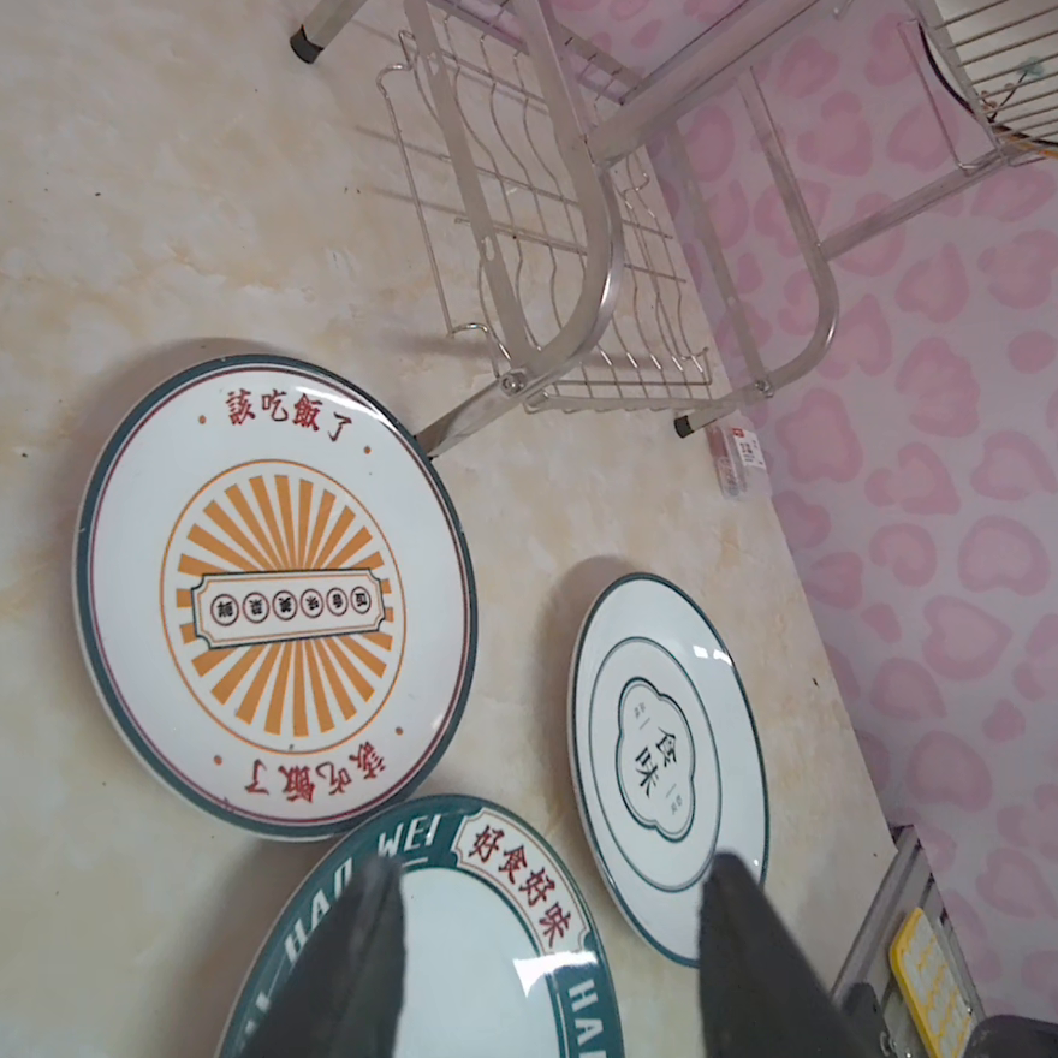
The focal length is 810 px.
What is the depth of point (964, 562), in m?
0.739
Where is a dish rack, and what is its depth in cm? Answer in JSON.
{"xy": [572, 166], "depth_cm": 33.7}
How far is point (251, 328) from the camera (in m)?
0.363
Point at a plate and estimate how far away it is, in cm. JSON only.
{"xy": [268, 557], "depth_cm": 32.6}
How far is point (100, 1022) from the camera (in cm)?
23.8
